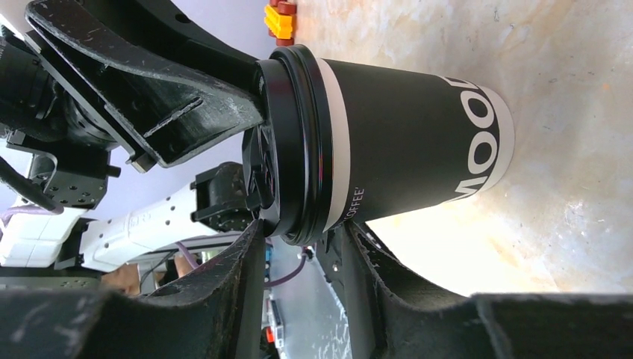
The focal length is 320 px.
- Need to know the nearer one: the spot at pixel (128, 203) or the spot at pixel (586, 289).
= spot at pixel (586, 289)
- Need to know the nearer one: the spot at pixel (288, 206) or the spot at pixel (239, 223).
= spot at pixel (288, 206)
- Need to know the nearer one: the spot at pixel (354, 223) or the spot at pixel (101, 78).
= spot at pixel (354, 223)
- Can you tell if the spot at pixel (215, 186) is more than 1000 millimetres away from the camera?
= no
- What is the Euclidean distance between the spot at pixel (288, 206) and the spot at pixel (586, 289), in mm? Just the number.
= 126
